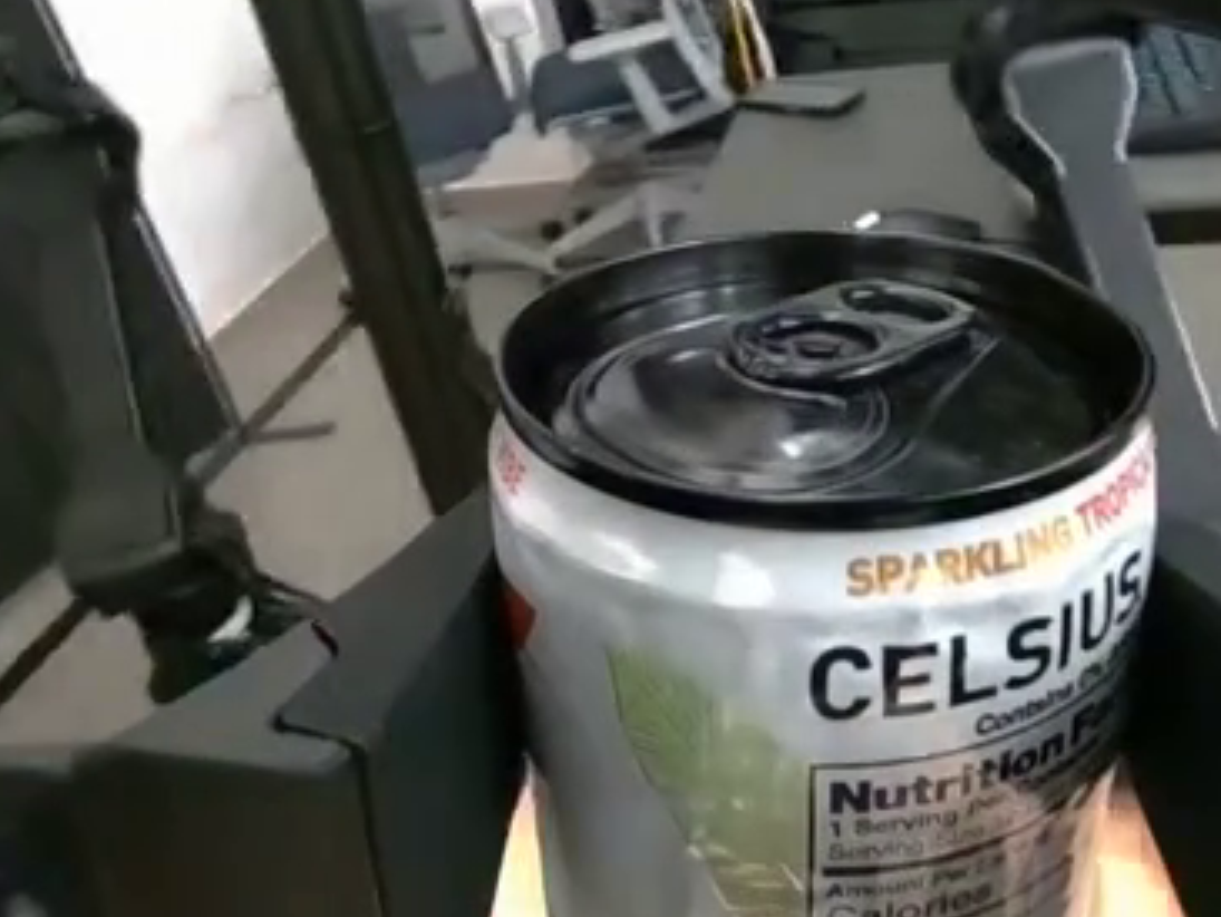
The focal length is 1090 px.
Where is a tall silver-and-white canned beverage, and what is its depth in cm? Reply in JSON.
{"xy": [821, 580], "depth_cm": 7.0}
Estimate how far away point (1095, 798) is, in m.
0.086
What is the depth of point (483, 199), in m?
3.446
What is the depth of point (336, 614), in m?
0.075
